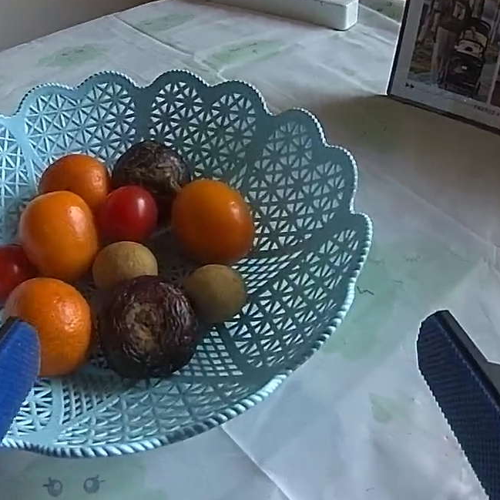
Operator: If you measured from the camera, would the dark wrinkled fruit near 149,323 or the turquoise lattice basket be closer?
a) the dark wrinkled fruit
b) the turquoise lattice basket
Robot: a
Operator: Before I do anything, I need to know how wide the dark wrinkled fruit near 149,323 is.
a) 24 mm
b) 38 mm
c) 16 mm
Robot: b
